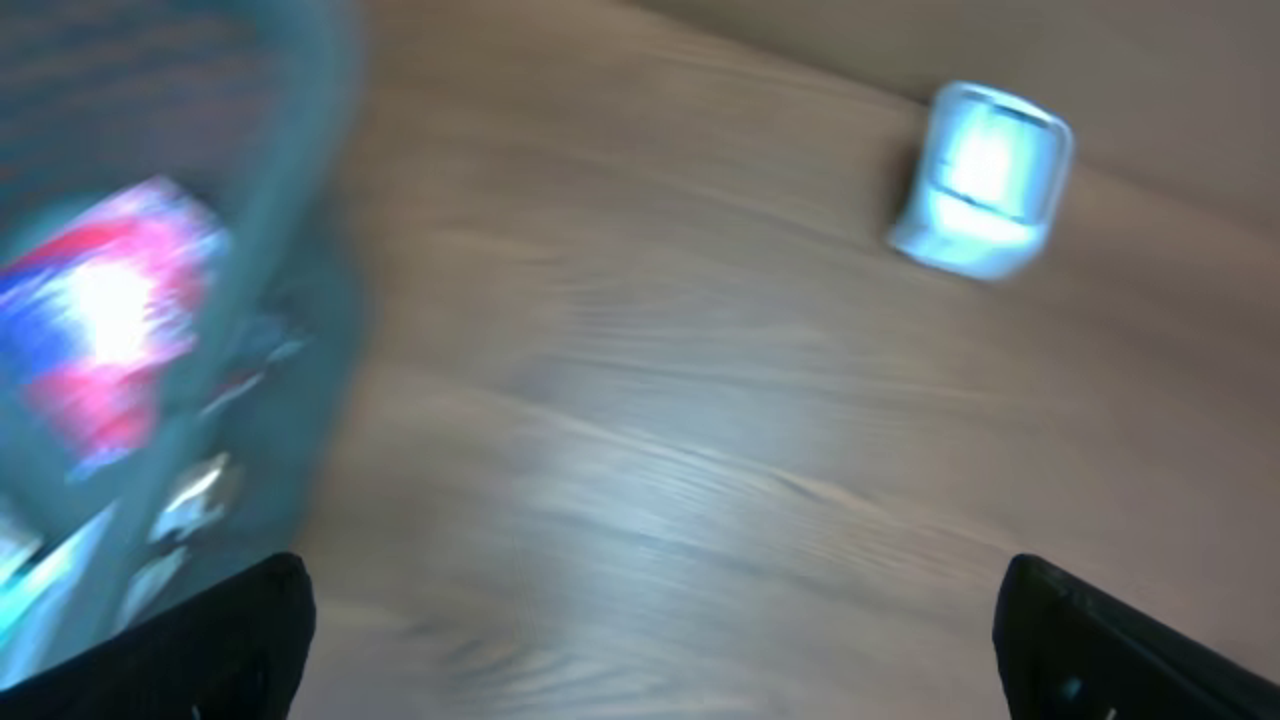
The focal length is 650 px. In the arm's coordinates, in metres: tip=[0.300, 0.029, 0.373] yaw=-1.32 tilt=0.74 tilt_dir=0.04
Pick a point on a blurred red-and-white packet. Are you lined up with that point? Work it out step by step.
Blurred red-and-white packet: at (111, 301)
Going straight down, the gripper lands at: (536, 550)
Gap right in the picture ~ -0.254 m
Gap up in the picture ~ 0.136 m
Picture right, in the arm's axes = (cos(yaw), sin(yaw)) = (cos(-1.32), sin(-1.32)) = (0.248, -0.969)
Picture up, in the arm's axes = (-sin(yaw), cos(yaw)) = (0.969, 0.248)
Move = gap right * picture right + gap up * picture up = -0.254 * (0.248, -0.969) + 0.136 * (0.969, 0.248) = (0.069, 0.280) m
Goal = tip + move = (0.300, 0.029) + (0.069, 0.280) = (0.369, 0.309) m
Distance to move = sqrt(0.069**2 + 0.280**2) = 0.288 m
Lined up (within 0.02 m)? 0.288 >= 0.02, so no
